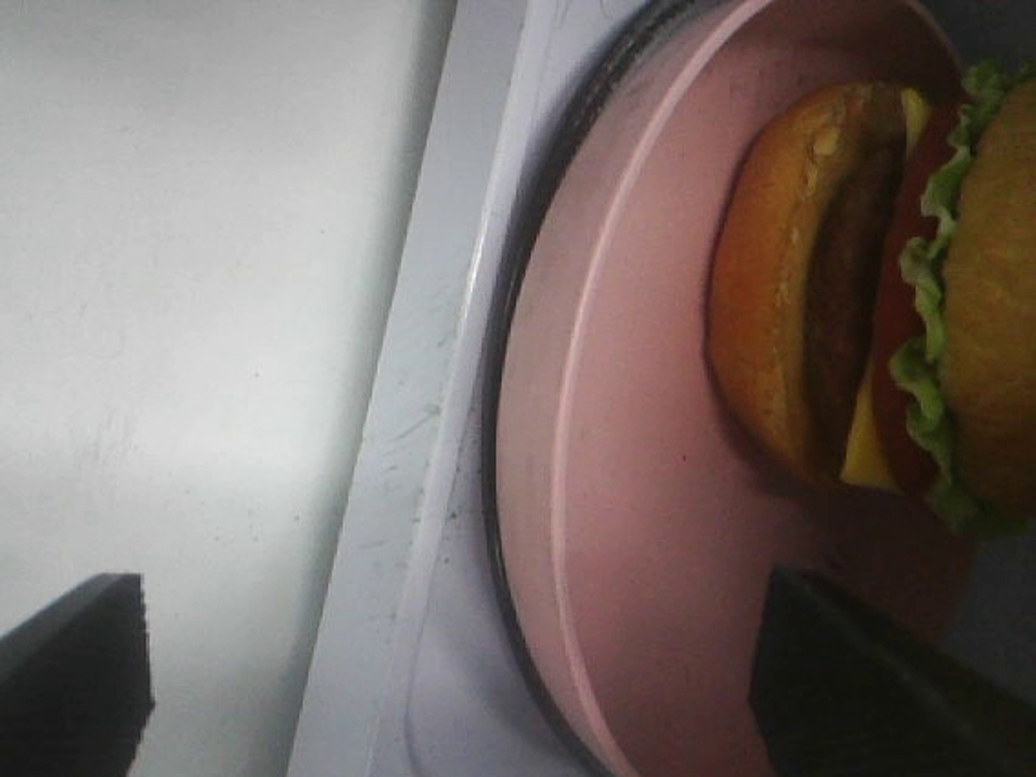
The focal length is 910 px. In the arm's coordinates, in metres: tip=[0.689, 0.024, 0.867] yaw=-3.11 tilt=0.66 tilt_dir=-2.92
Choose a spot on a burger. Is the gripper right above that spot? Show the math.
Burger: pixel (872, 300)
Spot straight below the gripper: (143, 441)
Gap right in the image ~ 0.134 m
Gap up in the image ~ 0.033 m
Image right, in the arm's axes = (cos(yaw), sin(yaw)) = (cos(-3.11), sin(-3.11)) = (-1.000, -0.032)
Image up, in the arm's axes = (-sin(yaw), cos(yaw)) = (0.032, -1.000)
Move = gap right * image right + gap up * image up = 0.134 * (-1.000, -0.032) + 0.033 * (0.032, -1.000) = (-0.133, -0.037) m
New position = tip + move = (0.689, 0.024) + (-0.133, -0.037) = (0.556, -0.013) m
Length of the move = sqrt((-0.133)**2 + (-0.037)**2) = 0.138 m
Lined up (within 0.02 m)? 0.138 >= 0.02, so no
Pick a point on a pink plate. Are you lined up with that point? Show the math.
Pink plate: pixel (648, 524)
Spot straight below the gripper: (143, 441)
Gap right in the image ~ 0.110 m
Gap up in the image ~ -0.027 m
Image right, in the arm's axes = (cos(yaw), sin(yaw)) = (cos(-3.11), sin(-3.11)) = (-1.000, -0.032)
Image up, in the arm's axes = (-sin(yaw), cos(yaw)) = (0.032, -1.000)
Move = gap right * image right + gap up * image up = 0.110 * (-1.000, -0.032) + (-0.027) * (0.032, -1.000) = (-0.111, 0.023) m
New position = tip + move = (0.689, 0.024) + (-0.111, 0.023) = (0.578, 0.047) m
Length of the move = sqrt((-0.111)**2 + 0.023**2) = 0.113 m
Lined up (within 0.02 m)? 0.113 >= 0.02, so no
